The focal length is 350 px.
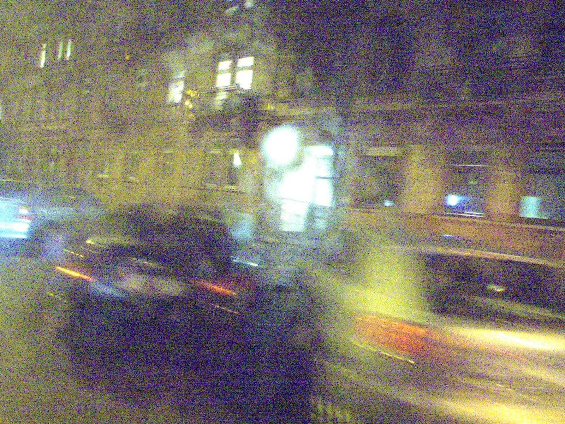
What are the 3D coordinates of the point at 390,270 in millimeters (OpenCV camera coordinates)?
(678, 350, 2158)

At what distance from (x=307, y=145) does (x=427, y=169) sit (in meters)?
4.61

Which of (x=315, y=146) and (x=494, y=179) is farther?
(x=315, y=146)

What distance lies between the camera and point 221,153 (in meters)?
15.2

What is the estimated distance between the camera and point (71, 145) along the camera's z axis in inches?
890

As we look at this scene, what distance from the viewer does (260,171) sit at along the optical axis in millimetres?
13968

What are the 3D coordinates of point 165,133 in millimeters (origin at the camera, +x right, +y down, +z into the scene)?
(-5775, -3708, 17461)

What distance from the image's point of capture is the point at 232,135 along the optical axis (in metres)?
15.1

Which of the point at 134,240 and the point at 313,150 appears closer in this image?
the point at 134,240

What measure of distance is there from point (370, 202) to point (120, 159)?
13.8 m

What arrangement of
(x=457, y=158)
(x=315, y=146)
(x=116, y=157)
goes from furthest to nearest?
(x=116, y=157) → (x=315, y=146) → (x=457, y=158)

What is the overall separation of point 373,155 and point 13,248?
1013cm

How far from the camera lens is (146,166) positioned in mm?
18160

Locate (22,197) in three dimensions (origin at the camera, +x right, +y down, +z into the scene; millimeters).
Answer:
(-4928, -261, 6763)

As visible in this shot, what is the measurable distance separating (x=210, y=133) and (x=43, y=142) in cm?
1563

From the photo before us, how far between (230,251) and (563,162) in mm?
12189

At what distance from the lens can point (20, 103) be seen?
87.8ft

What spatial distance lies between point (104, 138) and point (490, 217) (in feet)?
65.3

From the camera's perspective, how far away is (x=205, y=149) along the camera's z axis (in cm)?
1580

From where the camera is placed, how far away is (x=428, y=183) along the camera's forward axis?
10468 millimetres

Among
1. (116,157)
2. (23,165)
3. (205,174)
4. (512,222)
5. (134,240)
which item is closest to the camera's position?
(134,240)

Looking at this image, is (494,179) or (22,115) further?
(22,115)

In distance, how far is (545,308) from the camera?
84.9 inches
